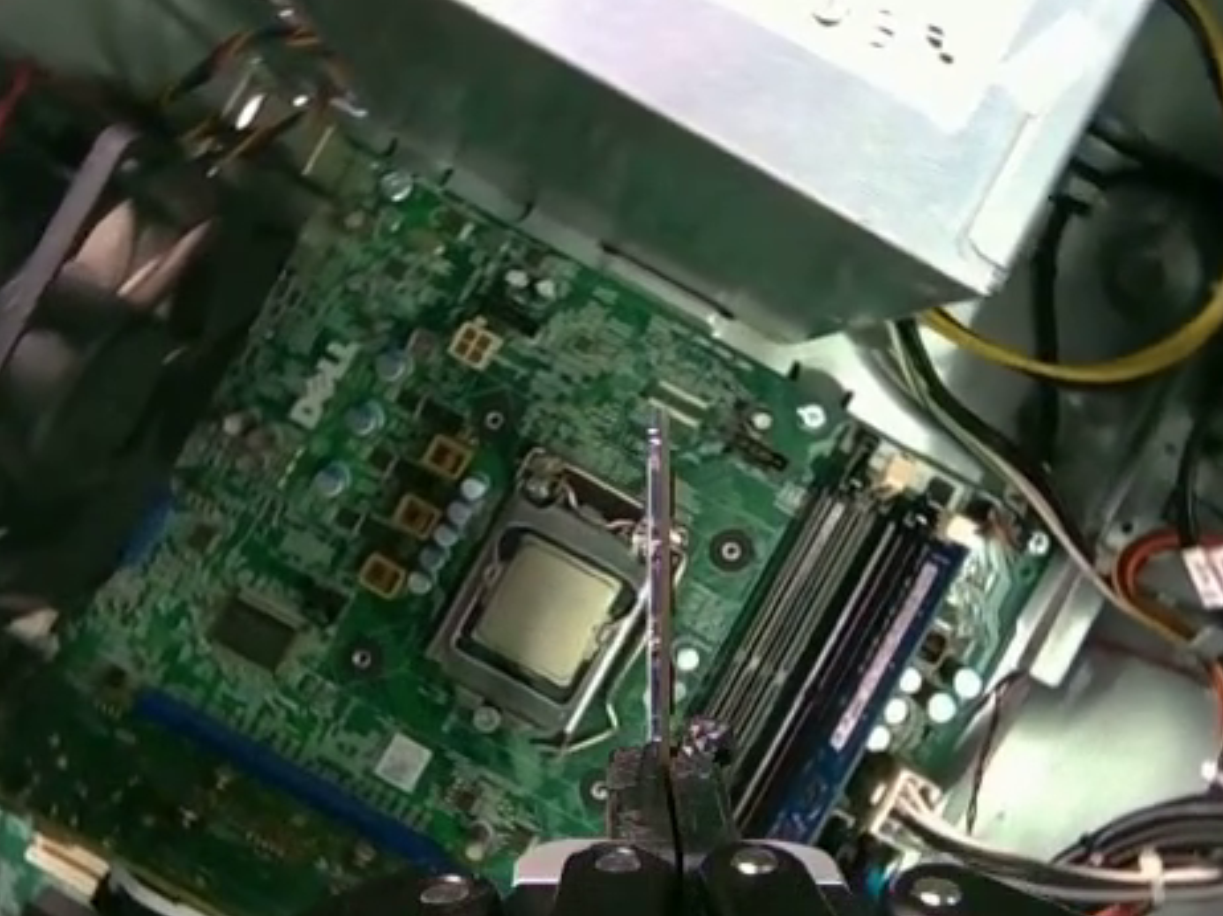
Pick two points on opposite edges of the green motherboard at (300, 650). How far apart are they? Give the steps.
Physical size ≈ 17.8 cm
Opposite edges: (161, 888), (540, 244)
Size in pixels = √((540 - 161)² + (888 - 244)²) = 747 px
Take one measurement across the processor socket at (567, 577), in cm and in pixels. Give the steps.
Physical size ≈ 6.7 cm
Opposite edges: (500, 709), (613, 488)
Size in pixels = √((613 - 500)² + (709 - 488)²) = 248 px
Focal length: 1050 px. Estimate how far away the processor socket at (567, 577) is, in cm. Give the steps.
Distance from the camera = focal length · physical size / size in pixels = 1050 · 6.7 / 248 = 28.4 cm
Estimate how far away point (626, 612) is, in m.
0.285
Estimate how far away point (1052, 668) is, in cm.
29.8
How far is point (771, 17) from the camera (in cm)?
15.2
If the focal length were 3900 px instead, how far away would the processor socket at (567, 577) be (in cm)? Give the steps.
Distance from the camera = focal length · physical size / size in pixels = 3900 · 6.7 / 248 = 105.4 cm
